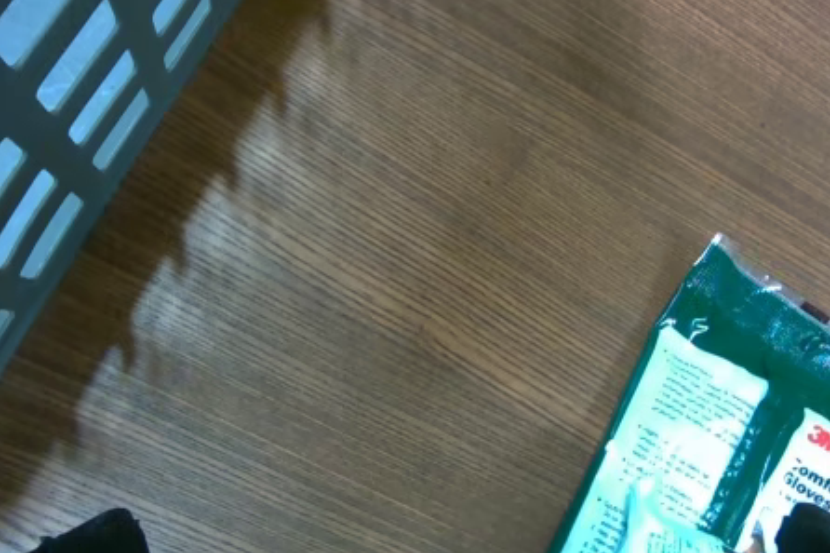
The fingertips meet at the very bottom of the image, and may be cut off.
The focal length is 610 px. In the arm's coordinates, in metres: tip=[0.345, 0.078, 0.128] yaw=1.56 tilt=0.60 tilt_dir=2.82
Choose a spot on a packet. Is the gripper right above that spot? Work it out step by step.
Packet: at (756, 373)
Going straight down, the gripper lands at: (382, 457)
Offset right in the picture: about 0.158 m
Offset up in the picture: about 0.035 m
Picture right, in the arm's axes = (cos(yaw), sin(yaw)) = (cos(1.56), sin(1.56)) = (0.011, 1.000)
Picture up, in the arm's axes = (-sin(yaw), cos(yaw)) = (-1.000, 0.011)
Move = offset right * picture right + offset up * picture up = 0.158 * (0.011, 1.000) + 0.035 * (-1.000, 0.011) = (-0.033, 0.158) m
Target = tip + move = (0.345, 0.078) + (-0.033, 0.158) = (0.312, 0.236) m
Distance to move = sqrt((-0.033)^2 + 0.158^2) = 0.161 m
Lined up (within 0.02 m)? 0.161 >= 0.02, so no
